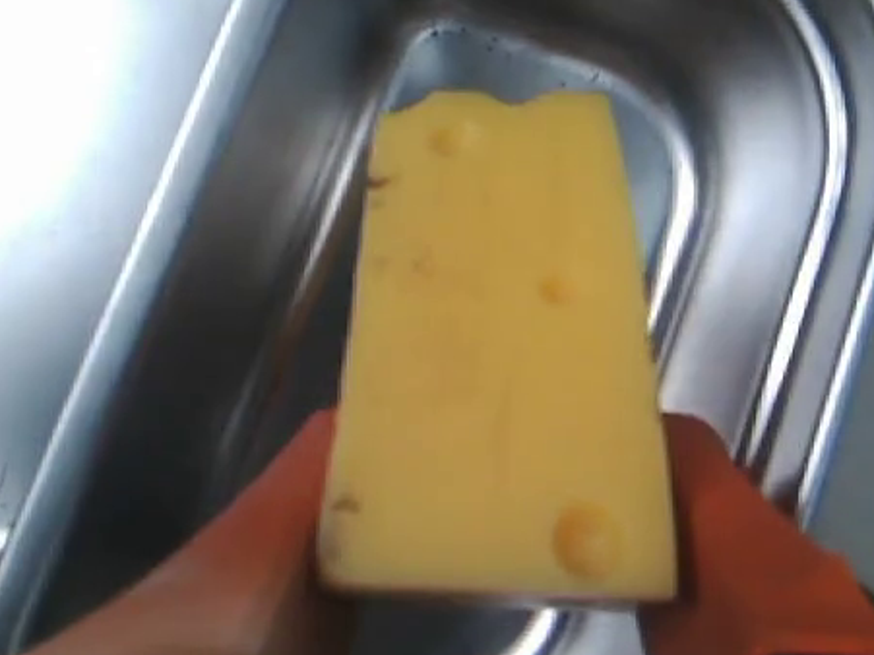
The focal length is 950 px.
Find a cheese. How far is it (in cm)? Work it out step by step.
Location: (500, 347)
Edges: (347, 347), (652, 347)
Apparent size = 652 - 347 = 305 px
Real size: about 3.3 cm
Distance = focal length * real size / apparent size = 950 * 3.3 / 305 = 10.3 cm
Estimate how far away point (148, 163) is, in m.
0.176
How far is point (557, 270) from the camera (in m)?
0.111
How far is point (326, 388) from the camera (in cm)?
17.3
